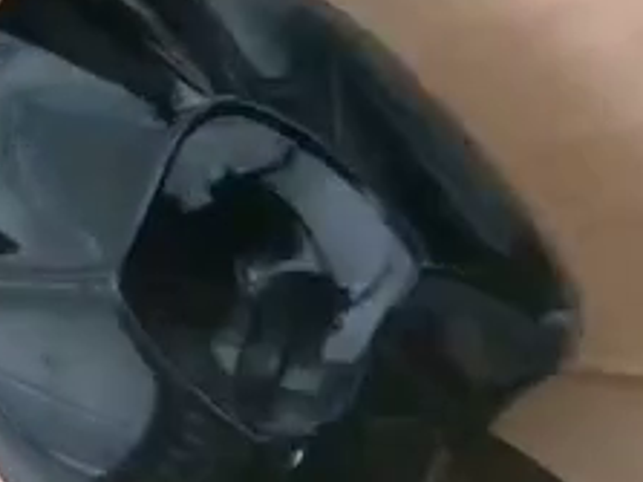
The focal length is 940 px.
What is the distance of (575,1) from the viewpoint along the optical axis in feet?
0.357

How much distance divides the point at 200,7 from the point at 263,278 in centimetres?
2.9

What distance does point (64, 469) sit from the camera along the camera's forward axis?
112mm

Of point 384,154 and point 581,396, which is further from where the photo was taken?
point 581,396

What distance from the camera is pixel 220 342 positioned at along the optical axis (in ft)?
0.328

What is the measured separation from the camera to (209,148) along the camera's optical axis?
0.098 metres

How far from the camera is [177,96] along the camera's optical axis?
99 mm

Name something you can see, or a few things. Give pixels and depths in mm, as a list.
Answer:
- rounded glossy black mini plate [229,295]: 99 mm

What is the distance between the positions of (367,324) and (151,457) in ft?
0.102

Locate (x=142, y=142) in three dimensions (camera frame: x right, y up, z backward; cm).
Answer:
(-1.9, 1.0, -10.1)

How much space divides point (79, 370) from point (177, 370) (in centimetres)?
1.4

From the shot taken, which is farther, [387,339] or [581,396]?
[581,396]

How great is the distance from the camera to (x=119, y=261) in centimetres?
10.4

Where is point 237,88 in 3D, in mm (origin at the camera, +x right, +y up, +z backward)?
(-8, 15, -96)

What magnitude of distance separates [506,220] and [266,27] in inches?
1.21

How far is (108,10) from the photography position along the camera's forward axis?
0.103 meters

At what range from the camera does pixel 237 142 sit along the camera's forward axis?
0.317ft
